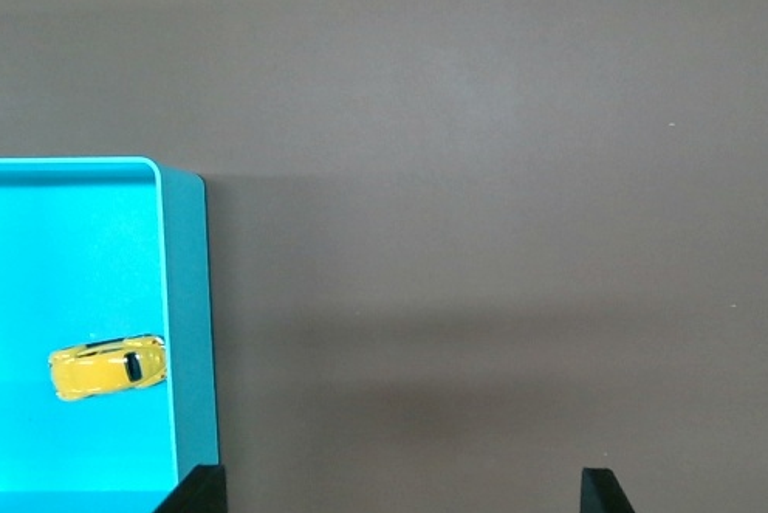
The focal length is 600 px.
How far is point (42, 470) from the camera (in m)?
0.566
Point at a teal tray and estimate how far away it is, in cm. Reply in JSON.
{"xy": [194, 340], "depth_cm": 49.5}
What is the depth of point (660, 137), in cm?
52.3
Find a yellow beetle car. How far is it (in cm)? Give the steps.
Location: (107, 369)
Opposite edges: (104, 343), (113, 392)
Apparent size = √((113 - 104)² + (392 - 343)²) = 50 px
Actual size ≈ 4.4 cm
Depth = focal length × actual size / apparent size = 600 × 4.4 / 50 = 52.8 cm
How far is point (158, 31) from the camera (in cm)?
52.1
